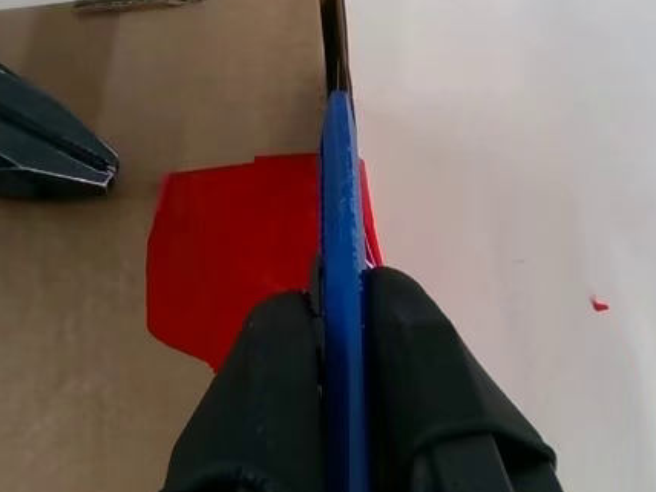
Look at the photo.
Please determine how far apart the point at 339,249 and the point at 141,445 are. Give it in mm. 58 mm
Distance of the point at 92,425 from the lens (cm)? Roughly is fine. 11 cm
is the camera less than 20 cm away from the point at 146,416 yes
